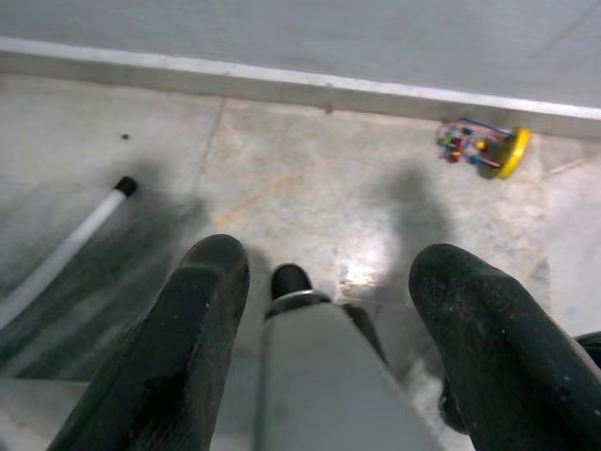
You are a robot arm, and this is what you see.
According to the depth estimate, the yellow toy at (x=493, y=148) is 67.0 cm from the camera.
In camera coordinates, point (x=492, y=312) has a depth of 6.8 cm.
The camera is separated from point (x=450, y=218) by 67.5 cm.
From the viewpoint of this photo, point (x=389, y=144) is 67.8 cm away.
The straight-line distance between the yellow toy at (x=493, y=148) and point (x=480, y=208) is 10.6 cm.
